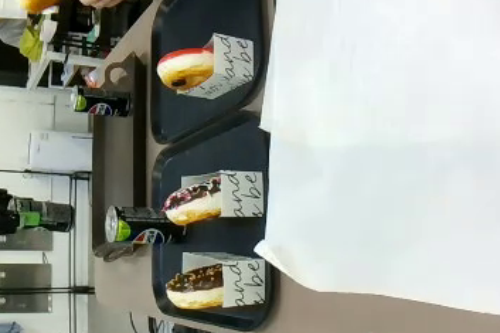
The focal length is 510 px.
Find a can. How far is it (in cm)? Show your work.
Position in the image: (95, 102)
Endpoints: (73, 98), (129, 106)
Apparent span = sqrt((129 - 73)^2 + (106 - 98)^2) = 57 px
True span ≈ 11.2 cm
Depth = focal length * true span / apparent span = 510 * 11.2 / 57 = 100.2 cm
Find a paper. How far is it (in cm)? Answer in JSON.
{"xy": [425, 175], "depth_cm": 37.4}
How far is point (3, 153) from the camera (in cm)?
455.7
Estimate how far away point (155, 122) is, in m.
0.89
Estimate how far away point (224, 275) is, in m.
0.57
